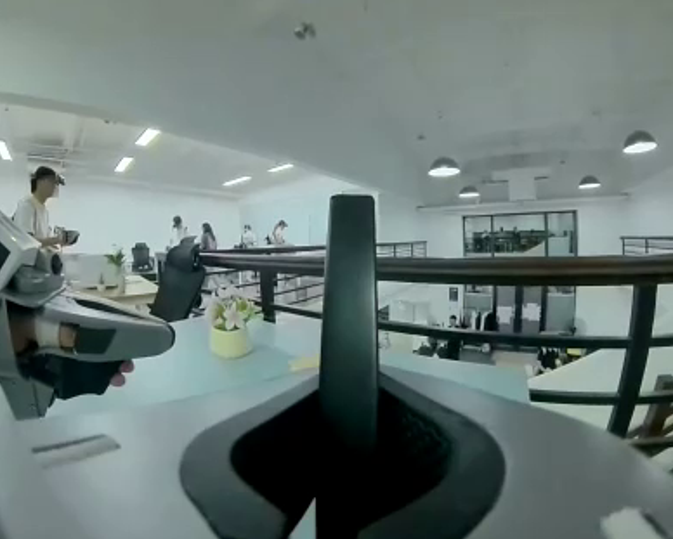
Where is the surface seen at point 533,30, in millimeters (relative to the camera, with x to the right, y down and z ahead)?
(2200, -2644, 1739)

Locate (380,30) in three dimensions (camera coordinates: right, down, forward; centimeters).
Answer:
(43.3, -251.6, 207.4)

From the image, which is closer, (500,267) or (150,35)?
(500,267)

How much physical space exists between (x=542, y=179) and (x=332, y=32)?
5353mm

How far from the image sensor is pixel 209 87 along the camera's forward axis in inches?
81.66

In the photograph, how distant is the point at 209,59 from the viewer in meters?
1.915

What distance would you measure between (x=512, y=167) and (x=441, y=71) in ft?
10.466

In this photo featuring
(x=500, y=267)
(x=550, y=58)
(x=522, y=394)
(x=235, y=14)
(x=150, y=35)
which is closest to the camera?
(x=522, y=394)

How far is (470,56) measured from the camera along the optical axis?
233.5 cm

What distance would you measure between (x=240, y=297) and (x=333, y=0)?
2.742 meters

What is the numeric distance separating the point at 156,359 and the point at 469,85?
427.0cm

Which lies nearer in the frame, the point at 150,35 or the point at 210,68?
the point at 150,35

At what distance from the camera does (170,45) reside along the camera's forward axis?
163.5 cm

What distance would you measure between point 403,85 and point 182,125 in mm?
2765

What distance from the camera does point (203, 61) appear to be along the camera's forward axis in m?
1.895

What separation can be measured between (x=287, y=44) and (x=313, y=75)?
50.6cm

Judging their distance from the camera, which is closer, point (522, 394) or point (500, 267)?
point (522, 394)

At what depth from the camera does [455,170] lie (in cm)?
357.2

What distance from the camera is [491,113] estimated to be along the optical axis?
3376 millimetres

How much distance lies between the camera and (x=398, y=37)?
2.161 m

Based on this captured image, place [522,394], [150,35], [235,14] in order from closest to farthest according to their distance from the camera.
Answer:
[522,394], [150,35], [235,14]

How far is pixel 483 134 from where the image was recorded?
156.97 inches

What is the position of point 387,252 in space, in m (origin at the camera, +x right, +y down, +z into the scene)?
(1.107, -0.368, 5.588)
